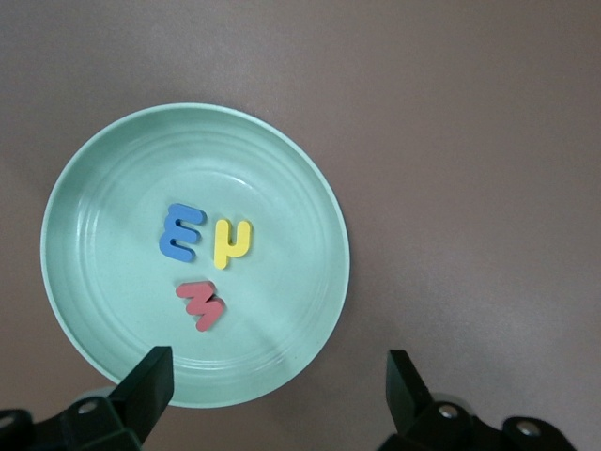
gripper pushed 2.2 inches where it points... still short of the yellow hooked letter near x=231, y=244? yes
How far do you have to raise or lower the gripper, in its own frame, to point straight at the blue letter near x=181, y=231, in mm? 53 millimetres up
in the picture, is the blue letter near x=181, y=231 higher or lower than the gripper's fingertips higher
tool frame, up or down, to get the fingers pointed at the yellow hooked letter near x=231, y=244 up
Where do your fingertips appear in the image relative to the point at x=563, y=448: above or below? above
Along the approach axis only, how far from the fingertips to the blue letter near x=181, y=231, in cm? approx. 8.8 centimetres
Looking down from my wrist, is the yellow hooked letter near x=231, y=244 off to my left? yes
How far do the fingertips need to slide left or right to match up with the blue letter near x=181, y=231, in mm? 73 millimetres left
